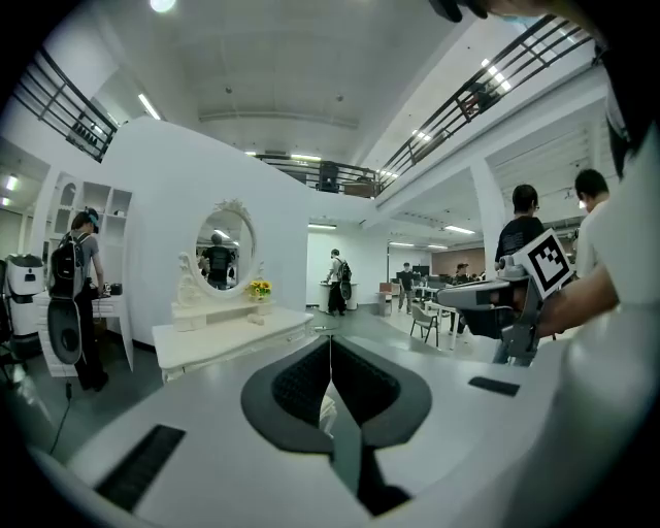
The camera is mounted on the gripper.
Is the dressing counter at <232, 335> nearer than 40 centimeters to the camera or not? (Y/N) N.
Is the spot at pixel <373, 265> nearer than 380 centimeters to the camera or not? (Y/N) N.
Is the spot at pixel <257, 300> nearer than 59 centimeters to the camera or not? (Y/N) N.
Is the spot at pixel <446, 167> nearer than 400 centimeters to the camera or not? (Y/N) Y.
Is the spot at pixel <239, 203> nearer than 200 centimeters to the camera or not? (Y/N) Y.
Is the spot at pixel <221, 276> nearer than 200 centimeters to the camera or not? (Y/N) Y.
